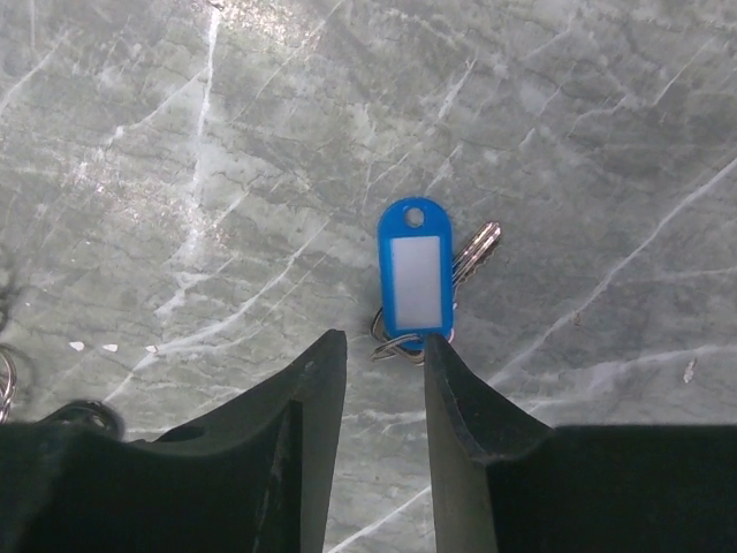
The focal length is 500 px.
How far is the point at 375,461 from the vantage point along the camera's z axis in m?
0.186

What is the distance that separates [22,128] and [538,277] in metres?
0.155

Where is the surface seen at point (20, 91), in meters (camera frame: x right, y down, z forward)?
(-0.094, -0.050, 0.140)

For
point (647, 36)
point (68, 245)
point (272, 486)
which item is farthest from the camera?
point (68, 245)

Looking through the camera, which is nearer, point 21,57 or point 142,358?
point 21,57

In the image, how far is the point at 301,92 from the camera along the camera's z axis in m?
0.136

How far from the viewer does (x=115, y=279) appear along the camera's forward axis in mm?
161

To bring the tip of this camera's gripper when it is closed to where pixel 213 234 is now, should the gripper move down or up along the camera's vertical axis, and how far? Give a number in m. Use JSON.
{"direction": "up", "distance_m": 0.031}

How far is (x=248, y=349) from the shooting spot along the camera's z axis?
6.66 inches

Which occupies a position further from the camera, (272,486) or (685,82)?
(685,82)

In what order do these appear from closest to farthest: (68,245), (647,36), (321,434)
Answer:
(321,434) < (647,36) < (68,245)

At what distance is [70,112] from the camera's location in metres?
0.141

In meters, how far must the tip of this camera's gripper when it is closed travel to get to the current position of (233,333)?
0.051

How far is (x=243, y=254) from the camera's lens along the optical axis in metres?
0.156

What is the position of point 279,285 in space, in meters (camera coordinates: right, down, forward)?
(-0.028, 0.003, 0.159)

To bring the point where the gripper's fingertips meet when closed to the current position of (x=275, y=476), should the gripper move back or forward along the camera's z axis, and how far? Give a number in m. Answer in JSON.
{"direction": "back", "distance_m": 0.080}

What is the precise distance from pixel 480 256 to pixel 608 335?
0.174ft

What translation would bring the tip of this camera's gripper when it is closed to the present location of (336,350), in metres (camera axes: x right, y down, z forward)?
(-0.012, 0.000, -0.024)

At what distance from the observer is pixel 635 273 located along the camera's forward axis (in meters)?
0.152

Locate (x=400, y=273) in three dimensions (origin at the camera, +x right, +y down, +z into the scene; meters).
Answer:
(0.010, -0.001, 0.149)

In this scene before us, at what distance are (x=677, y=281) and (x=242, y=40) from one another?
5.81 inches

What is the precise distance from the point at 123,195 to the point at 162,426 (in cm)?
8.4

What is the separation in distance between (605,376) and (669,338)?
0.97 inches

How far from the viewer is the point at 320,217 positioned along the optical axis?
5.90 inches

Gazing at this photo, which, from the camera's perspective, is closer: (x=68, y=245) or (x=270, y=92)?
(x=270, y=92)

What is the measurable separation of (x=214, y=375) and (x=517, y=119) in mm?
127

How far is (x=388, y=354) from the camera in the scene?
165 millimetres
